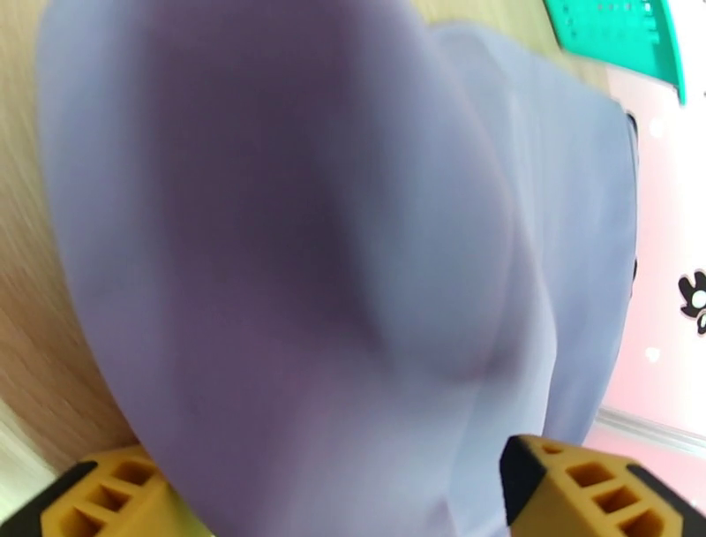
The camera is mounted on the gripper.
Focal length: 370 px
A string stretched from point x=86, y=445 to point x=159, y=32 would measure 104mm.
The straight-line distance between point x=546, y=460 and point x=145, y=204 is 108mm.
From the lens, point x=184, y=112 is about 70mm away.
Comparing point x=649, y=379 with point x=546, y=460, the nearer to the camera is point x=546, y=460.
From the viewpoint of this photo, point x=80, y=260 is 62mm away.
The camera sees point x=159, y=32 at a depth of 60mm.
